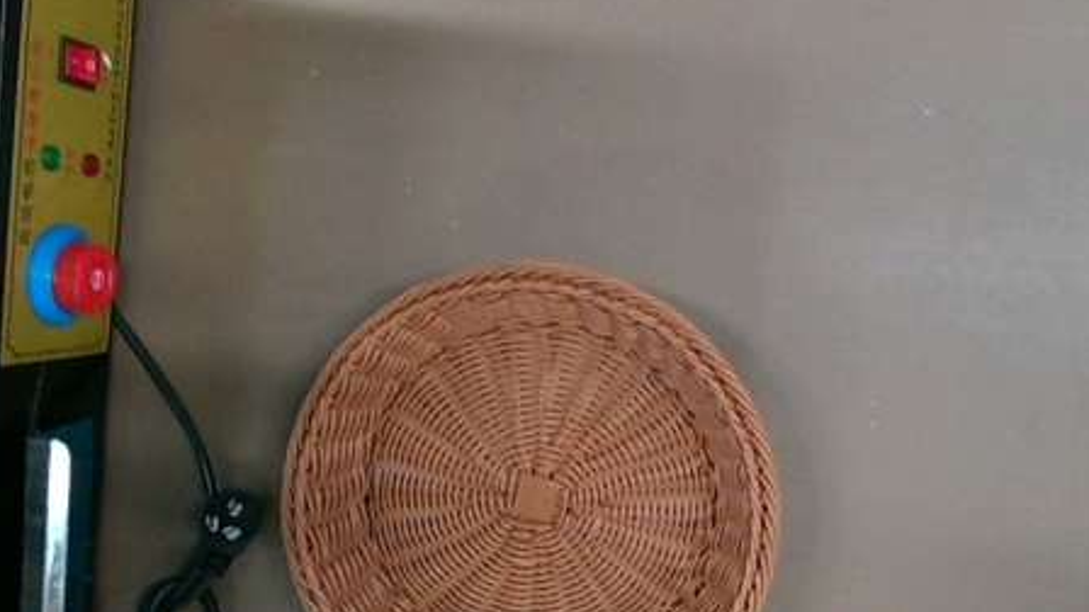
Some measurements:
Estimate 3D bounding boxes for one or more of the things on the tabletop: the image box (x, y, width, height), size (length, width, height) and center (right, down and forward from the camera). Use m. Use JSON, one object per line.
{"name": "black power plug", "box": [199, 488, 64, 80], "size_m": [0.042, 0.031, 0.032], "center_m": [-0.194, 0.138, 0.614]}

